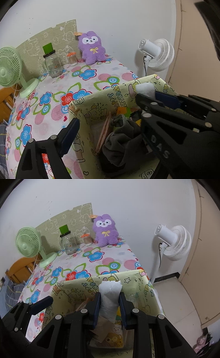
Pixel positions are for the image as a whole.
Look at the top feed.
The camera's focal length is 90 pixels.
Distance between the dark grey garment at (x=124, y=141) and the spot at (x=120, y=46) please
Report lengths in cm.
67.2
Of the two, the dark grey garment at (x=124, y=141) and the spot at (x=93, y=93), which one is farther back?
spot at (x=93, y=93)
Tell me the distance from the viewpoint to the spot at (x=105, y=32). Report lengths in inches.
20.5
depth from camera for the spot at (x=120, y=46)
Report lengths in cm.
63.1
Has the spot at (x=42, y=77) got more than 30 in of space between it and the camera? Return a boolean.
False
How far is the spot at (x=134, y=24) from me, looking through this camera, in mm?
545
